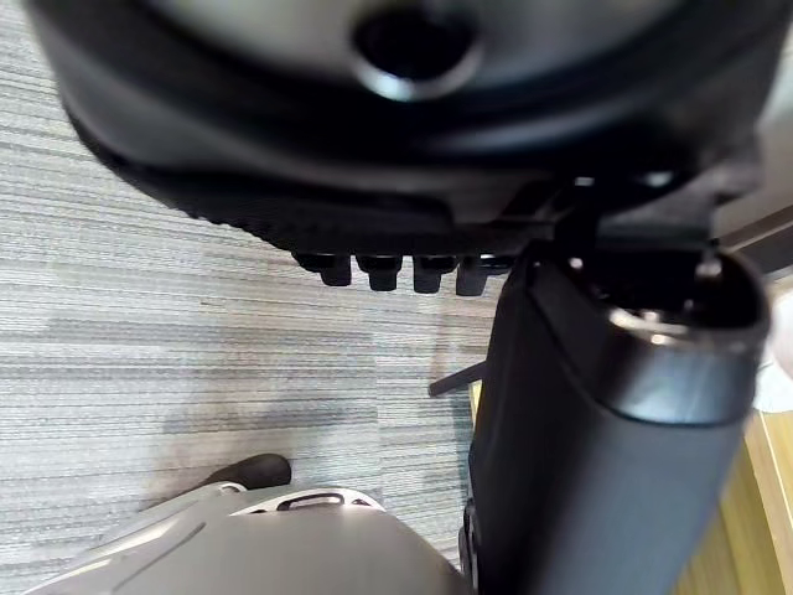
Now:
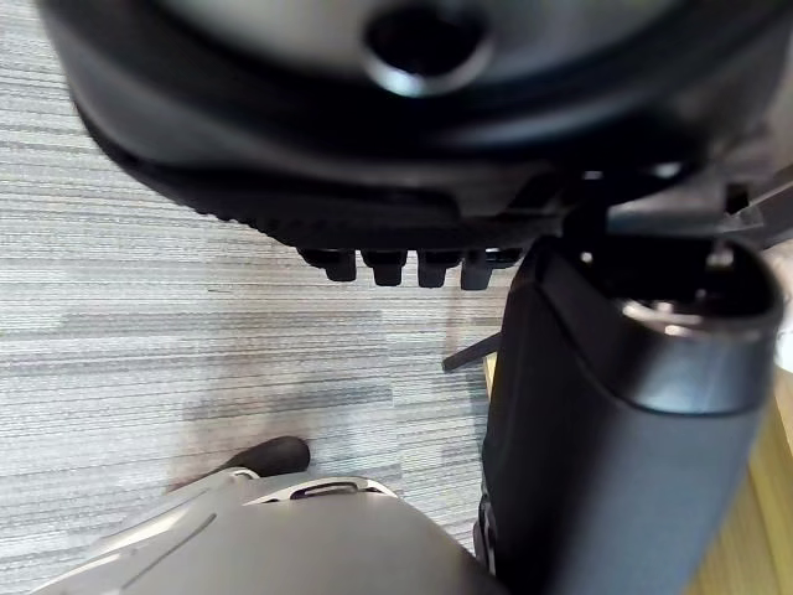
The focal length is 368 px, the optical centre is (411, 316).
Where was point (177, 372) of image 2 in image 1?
[162, 383]
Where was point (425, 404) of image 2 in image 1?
[410, 428]
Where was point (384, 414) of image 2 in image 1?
[368, 436]
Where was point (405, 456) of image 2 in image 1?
[387, 481]
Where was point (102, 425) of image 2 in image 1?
[78, 434]
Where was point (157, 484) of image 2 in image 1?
[131, 498]
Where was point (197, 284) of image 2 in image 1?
[190, 296]
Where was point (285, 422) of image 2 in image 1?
[268, 439]
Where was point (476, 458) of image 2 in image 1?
[457, 485]
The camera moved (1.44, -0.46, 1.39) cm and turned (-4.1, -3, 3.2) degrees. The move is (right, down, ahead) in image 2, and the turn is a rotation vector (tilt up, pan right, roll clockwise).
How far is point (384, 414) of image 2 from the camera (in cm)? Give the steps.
In image 1: (368, 436)
Lens distortion: small
Corrected for the turn = (368, 436) rotated by (4.1, 3, -3.2) degrees = (394, 409)
Disparity in x = 394 - 384 = 10 px
Pixels from centre = 394 - 411 = -17 px
Depth = (focal length × move right - pixels from centre × move ahead) / disparity = (368 × 1.44 - (-17) × 1.39) / 10 = (529.92 - (-23.63)) / 10 = 553.55 / 10 = 55.4 cm
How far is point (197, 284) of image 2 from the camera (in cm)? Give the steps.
In image 1: (190, 296)
Lens distortion: small
Corrected for the turn = (190, 296) rotated by (4.1, 3, -3.2) degrees = (213, 282)
Disparity in x = 213 - 197 = 16 px
Pixels from centre = 213 - 411 = -198 px
Depth = (focal length × move right - pixels from centre × move ahead) / disparity = (368 × 1.44 - (-198) × 1.39) / 16 = (529.92 - (-275.22)) / 16 = 805.14 / 16 = 50.3 cm
